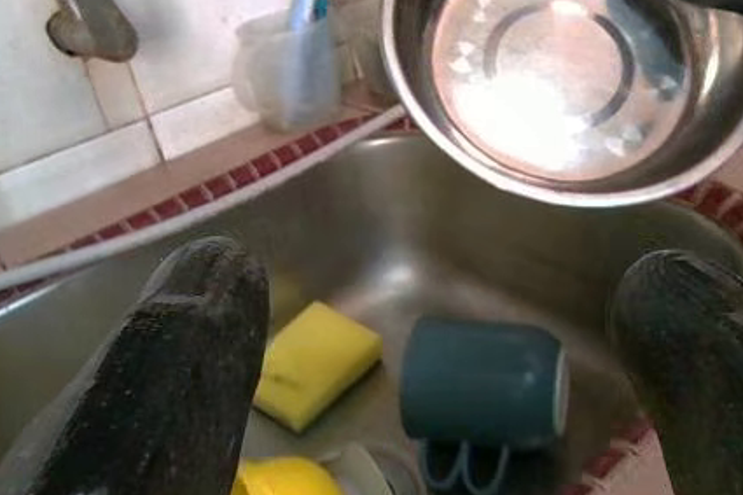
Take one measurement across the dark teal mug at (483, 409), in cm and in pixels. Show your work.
Actual span ≈ 9.6 cm
Edge pixels: (401, 402), (564, 416)
Apparent span = √((564 - 401)² + (416 - 402)²) = 164 px
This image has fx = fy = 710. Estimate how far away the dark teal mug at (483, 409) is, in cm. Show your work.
Depth = focal length · actual span / apparent span = 710 · 9.6 / 164 = 41.6 cm
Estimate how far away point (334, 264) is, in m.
0.545
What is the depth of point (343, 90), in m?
0.555
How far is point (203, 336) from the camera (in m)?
0.074
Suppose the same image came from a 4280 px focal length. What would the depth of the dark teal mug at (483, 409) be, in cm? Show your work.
Depth = focal length · actual span / apparent span = 4280 · 9.6 / 164 = 250.5 cm
